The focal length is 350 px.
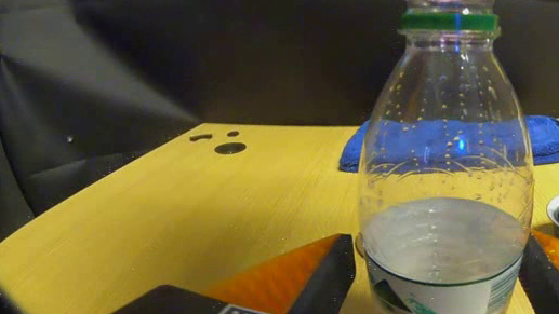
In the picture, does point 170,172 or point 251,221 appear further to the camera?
point 170,172

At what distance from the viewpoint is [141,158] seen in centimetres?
59.3

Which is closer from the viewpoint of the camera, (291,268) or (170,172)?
(291,268)

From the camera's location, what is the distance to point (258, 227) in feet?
1.20

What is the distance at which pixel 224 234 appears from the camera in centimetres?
35.9

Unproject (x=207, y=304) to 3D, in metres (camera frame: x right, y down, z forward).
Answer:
(-0.029, 0.054, 0.104)

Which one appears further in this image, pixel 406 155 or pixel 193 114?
pixel 193 114

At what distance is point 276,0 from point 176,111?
332 mm

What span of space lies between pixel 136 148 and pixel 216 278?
59.7cm

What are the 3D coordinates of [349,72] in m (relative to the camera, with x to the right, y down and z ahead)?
(0.114, -0.158, 0.558)

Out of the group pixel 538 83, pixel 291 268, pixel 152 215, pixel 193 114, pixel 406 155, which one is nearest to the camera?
pixel 406 155

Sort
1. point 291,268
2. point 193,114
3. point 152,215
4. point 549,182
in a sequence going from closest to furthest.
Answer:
1. point 291,268
2. point 549,182
3. point 152,215
4. point 193,114

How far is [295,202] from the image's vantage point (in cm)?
40.3

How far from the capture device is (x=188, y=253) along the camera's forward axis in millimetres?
332

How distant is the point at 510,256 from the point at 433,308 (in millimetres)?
36

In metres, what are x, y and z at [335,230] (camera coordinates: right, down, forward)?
(0.049, 0.082, 0.337)

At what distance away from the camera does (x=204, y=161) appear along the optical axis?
552 millimetres

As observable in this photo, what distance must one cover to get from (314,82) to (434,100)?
512 millimetres

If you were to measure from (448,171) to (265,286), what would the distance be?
8.3 cm

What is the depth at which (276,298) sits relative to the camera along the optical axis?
0.12 meters

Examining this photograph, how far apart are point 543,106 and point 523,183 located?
56.0 cm

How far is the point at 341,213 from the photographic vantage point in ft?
1.21

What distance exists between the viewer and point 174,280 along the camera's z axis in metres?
0.29
